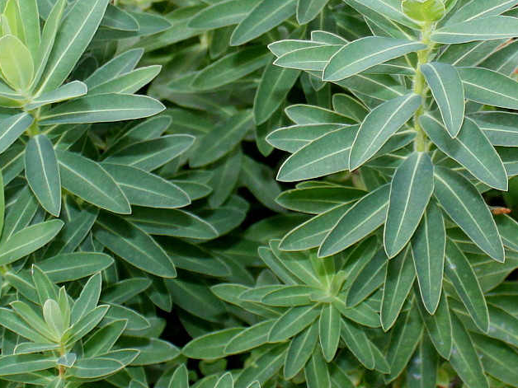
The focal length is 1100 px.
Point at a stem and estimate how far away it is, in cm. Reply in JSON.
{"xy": [421, 86], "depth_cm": 56.5}
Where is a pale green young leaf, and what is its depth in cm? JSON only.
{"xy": [77, 29], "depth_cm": 58.6}
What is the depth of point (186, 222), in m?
0.665
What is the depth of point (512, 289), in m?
0.693
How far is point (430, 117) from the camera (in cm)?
57.1
